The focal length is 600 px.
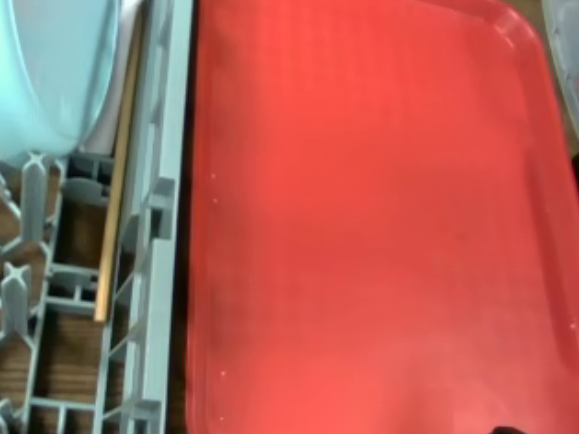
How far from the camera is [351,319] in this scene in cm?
38.0

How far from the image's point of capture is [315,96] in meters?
0.445

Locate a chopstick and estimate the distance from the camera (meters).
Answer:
[116, 175], 0.329 meters

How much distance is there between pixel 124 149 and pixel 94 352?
0.116 m

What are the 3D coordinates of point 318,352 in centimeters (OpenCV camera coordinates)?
(1.7, 8.1, 36.1)

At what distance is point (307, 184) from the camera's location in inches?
16.11

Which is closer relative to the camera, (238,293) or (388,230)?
(238,293)

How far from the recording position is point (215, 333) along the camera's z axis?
13.34 inches

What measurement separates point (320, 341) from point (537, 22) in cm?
39.1

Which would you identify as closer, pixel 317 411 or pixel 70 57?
pixel 70 57

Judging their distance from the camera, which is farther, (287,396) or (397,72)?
(397,72)

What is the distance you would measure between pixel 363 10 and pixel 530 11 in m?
0.183

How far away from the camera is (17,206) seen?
0.320m

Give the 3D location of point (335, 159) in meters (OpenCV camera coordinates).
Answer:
(0.030, -0.040, 0.428)

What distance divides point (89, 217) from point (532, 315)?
1.011ft

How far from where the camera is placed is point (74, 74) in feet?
0.904

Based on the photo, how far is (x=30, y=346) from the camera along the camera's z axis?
0.282 meters

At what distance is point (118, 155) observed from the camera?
33.5 cm
